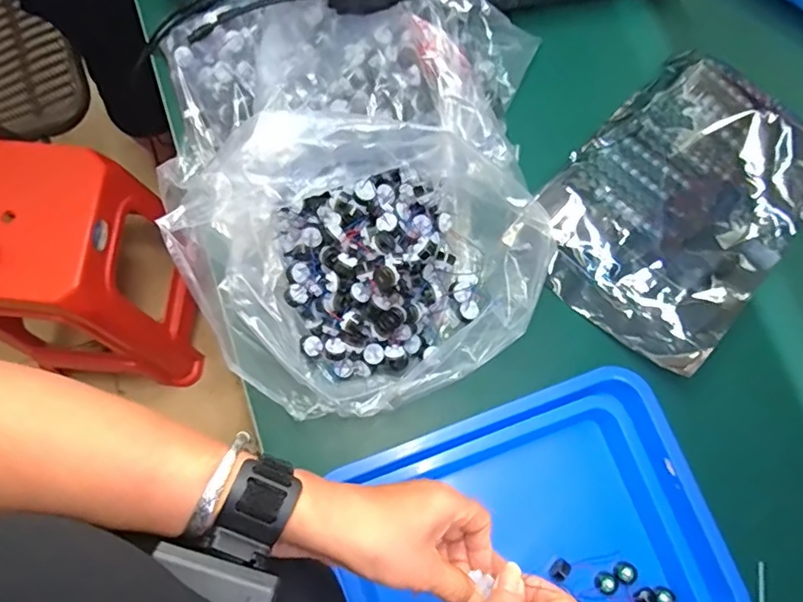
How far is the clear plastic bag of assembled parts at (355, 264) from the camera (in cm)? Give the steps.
Edge pixels: (166, 244), (553, 244)
Physical size ≈ 37.4 cm
Size in the image = 553 − 166 = 387 px
Focal length ≈ 540 px
Depth = focal length × physical size ÷ size in the image = 540 × 37.4 ÷ 387 = 52.2 cm
